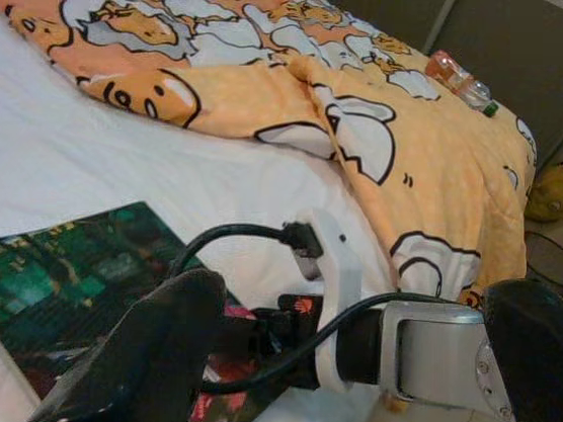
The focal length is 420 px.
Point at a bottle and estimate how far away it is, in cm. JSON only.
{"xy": [443, 68], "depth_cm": 90.1}
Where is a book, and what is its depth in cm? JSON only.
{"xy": [67, 278], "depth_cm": 27.8}
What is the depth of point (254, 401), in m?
0.273
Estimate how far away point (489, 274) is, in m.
0.637
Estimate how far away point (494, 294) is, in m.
0.096
